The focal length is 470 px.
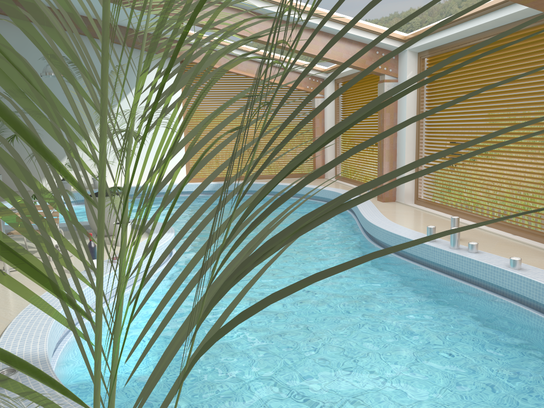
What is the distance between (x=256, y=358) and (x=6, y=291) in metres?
2.87

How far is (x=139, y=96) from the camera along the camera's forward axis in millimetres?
336

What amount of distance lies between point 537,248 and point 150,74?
11.2 metres

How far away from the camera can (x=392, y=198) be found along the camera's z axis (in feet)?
32.9

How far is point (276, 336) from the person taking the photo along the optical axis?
4.31 meters

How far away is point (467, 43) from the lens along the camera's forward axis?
7.70 meters

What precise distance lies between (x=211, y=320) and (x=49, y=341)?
1.55 m

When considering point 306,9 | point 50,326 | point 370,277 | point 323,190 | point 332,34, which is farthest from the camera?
point 323,190

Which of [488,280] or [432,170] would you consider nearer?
[432,170]

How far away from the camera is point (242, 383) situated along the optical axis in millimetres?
3523

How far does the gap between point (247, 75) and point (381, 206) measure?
259 inches

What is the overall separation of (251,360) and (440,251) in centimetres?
314

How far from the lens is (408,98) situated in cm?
935

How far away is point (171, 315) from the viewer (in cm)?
69

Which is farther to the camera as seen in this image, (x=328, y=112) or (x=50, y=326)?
(x=328, y=112)

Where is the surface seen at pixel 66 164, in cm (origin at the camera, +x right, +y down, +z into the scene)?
(-556, -107, 1273)

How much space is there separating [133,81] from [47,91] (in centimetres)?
1435

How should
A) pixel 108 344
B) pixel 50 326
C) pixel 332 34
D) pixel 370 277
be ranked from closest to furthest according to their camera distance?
pixel 50 326 < pixel 108 344 < pixel 370 277 < pixel 332 34

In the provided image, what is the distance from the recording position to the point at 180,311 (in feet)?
16.3

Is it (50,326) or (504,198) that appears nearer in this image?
(50,326)

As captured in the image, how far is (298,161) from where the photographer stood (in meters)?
0.28

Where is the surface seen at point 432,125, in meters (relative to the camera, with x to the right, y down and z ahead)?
(3.18, -1.56, 9.35)

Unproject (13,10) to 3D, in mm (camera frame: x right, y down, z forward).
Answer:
(-136, -102, 248)
